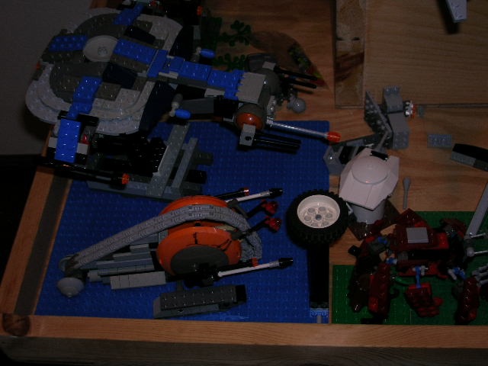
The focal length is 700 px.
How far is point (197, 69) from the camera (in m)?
0.573
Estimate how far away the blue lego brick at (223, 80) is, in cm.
56.5
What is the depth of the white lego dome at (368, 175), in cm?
62.0
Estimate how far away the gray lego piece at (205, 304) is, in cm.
60.1
